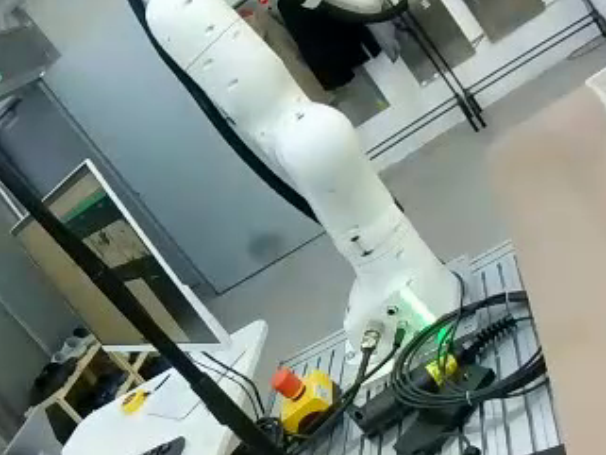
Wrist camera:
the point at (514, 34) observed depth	137.5 inches
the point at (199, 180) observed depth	165.1 inches
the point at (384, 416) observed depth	24.6 inches
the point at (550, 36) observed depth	134.7 inches
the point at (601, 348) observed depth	17.8 inches
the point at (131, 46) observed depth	155.9 inches
